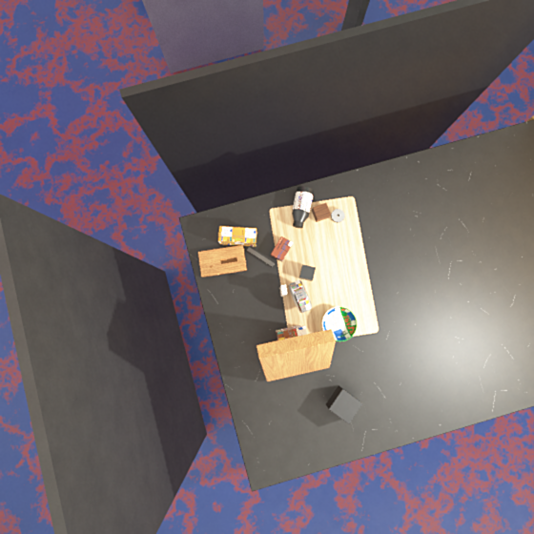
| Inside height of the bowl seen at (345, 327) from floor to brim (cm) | 2.7 |
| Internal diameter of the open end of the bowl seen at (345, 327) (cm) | 8.9 |
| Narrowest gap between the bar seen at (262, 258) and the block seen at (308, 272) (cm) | 7.5 |
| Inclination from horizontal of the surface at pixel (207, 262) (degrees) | 2 |
